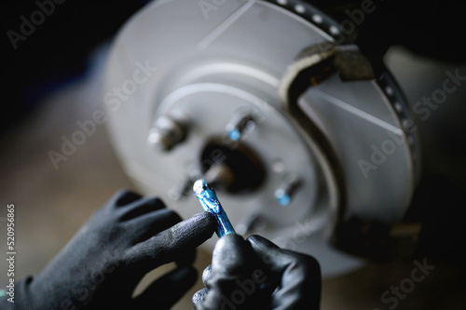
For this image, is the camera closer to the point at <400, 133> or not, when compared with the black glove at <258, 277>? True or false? false
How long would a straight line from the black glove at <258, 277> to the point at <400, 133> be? Somewhere around 185 millimetres.
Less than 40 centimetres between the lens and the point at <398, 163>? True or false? false
